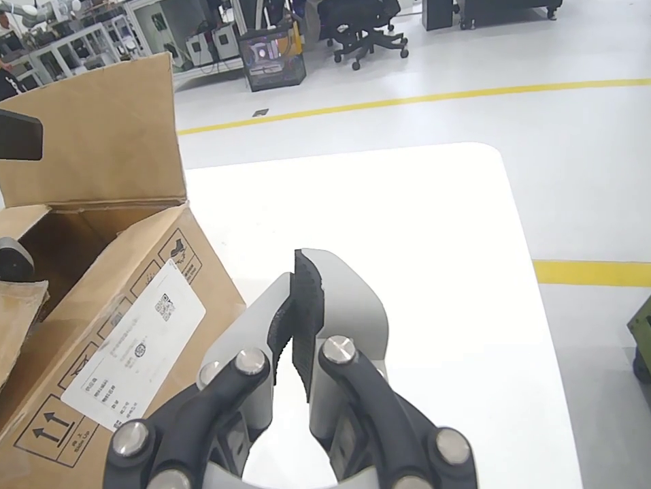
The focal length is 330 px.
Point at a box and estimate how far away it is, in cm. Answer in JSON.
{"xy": [103, 218], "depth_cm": 33.5}
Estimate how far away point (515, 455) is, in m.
0.236
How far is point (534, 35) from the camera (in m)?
2.287
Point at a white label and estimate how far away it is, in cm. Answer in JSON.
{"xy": [124, 373], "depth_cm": 24.1}
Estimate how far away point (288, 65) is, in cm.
260.4
